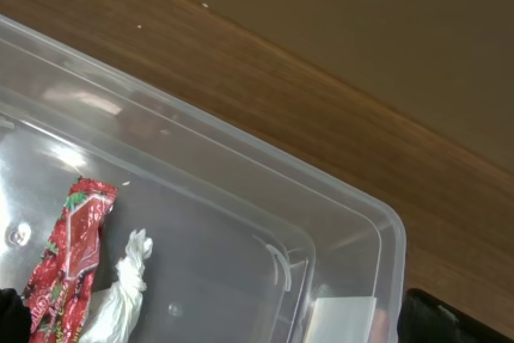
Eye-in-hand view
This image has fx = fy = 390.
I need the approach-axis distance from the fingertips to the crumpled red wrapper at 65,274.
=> Around 12.0cm to go.
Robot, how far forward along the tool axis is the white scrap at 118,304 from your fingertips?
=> The white scrap at 118,304: 11.1cm.
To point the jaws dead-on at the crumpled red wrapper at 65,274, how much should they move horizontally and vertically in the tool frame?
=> Move the gripper 9.4cm to the left and 9.3cm down.
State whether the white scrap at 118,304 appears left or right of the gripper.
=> Pretty sure it's left.
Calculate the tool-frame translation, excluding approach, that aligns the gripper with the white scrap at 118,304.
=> Aligning the claw with the white scrap at 118,304 in the tool frame takes 6.0cm to the left and 10.9cm down.
